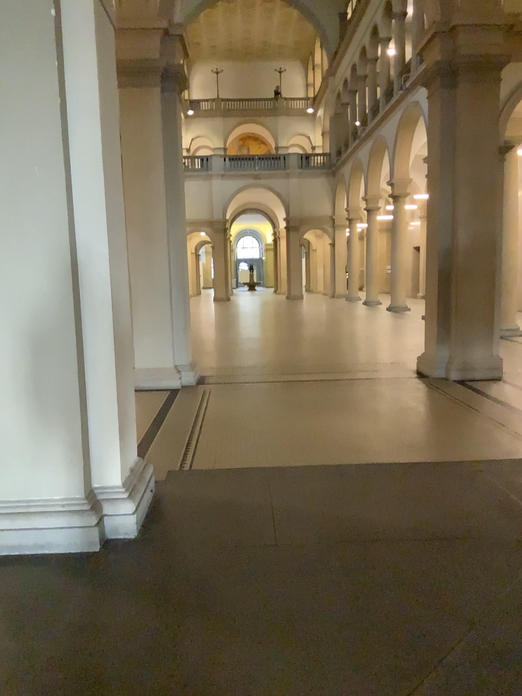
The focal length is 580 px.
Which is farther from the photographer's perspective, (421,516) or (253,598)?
(421,516)

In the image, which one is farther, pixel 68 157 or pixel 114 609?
pixel 68 157

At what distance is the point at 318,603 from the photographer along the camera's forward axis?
2656 millimetres

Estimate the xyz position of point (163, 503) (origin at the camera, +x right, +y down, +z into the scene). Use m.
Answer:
(-0.65, 1.10, 3.89)

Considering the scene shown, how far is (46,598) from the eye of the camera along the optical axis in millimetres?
2750

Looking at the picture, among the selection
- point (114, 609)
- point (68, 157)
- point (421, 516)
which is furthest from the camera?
point (421, 516)

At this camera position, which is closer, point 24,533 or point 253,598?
point 253,598

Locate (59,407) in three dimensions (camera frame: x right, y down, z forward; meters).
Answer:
(-1.13, 0.38, 3.25)

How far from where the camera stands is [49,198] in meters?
3.11

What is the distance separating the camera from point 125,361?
3521 mm

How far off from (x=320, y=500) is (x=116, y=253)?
2077 mm

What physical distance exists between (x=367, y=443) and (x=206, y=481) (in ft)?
4.91

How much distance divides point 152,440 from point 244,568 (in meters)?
2.09

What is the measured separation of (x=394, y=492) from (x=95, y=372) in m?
2.16

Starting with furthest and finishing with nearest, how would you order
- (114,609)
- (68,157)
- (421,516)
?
1. (421,516)
2. (68,157)
3. (114,609)

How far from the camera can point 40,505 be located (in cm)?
329

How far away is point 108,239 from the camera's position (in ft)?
10.8

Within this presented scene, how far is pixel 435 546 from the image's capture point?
3.17 m

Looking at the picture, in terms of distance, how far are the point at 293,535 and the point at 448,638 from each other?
3.69 ft

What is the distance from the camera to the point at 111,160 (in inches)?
130

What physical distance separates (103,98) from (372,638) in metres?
3.04

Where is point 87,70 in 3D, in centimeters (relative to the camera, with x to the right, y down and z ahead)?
(-94, -147, 315)

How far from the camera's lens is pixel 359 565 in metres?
2.99
